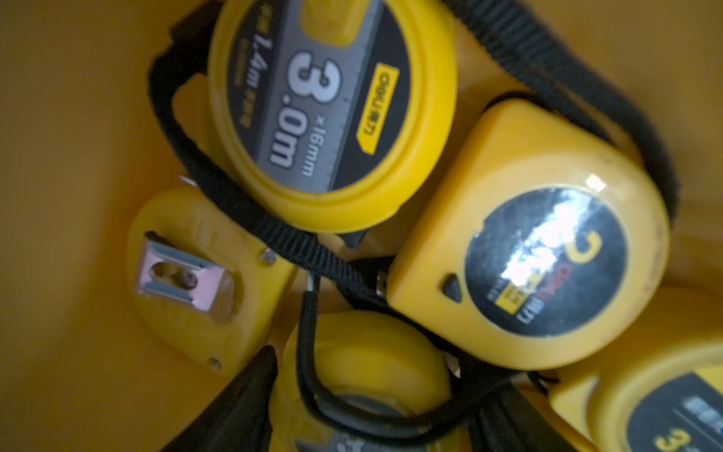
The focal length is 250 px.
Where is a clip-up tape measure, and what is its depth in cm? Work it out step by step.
Position in the image: (332, 77)
Endpoints: (212, 116), (452, 116)
Apparent size = 452 - 212 = 240 px
Physical size ≈ 5.2 cm
Depth = focal length × physical size / apparent size = 250 × 5.2 / 240 = 5.4 cm
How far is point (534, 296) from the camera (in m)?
0.060
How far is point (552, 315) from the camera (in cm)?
6.1
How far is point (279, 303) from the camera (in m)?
0.085
